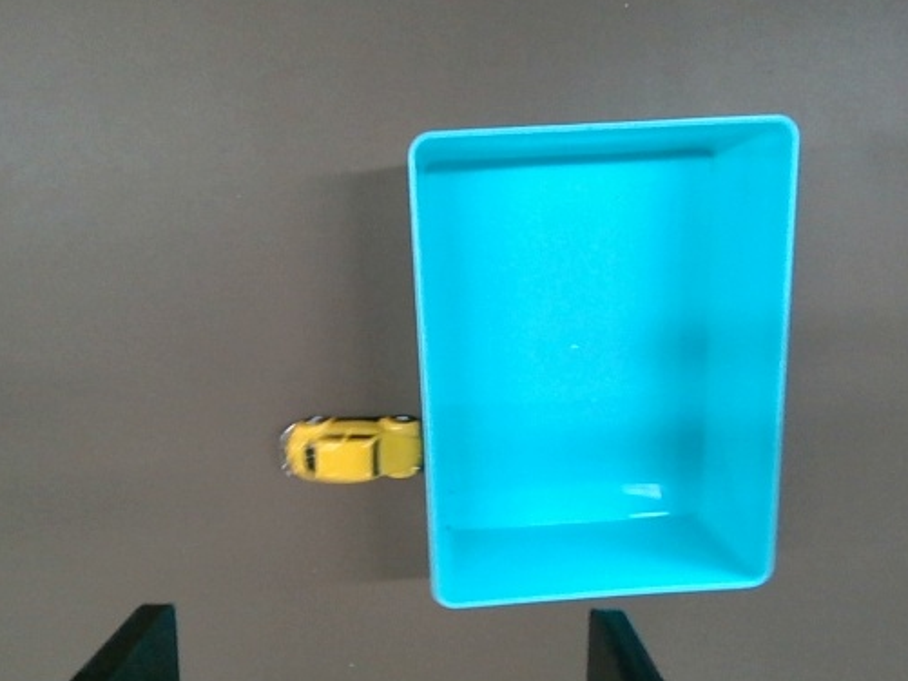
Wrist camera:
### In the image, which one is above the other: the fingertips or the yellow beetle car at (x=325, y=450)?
The yellow beetle car at (x=325, y=450) appears above the fingertips in the image.

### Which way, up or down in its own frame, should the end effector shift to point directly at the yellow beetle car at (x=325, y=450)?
The gripper should go down.

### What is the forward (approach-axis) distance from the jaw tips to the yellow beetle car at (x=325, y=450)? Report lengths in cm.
35.7 cm more.

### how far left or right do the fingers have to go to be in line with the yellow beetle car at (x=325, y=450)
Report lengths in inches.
From here, 2.7 in left.

